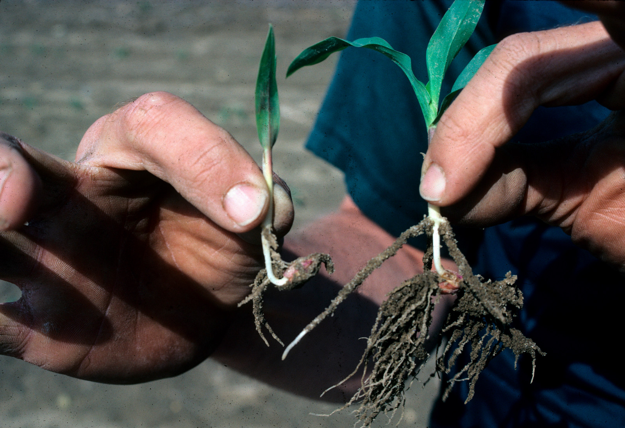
**Question:** So how long's the corn seedling at (268, 237) (millimetres)? Tell me briefly.
**Answer:** About 104 millimetres, I think.

**Question:** So how long's the pale green stem at (436, 221) (millimetres)? Tell me briefly.
**Answer:** About 52 millimetres, I think.

**Question:** Quick check: how far is the corn seedling at (268, 237) from the broad green leaf at (374, 45) (millimetres)? Tell me briefly.
**Answer:** Just about 76 millimetres.

**Question:** How wide does the hand have to open to take the pale green stem at (436, 221) (millimetres)? Tell me briefly.
**Answer:** Approximately 4 millimetres.

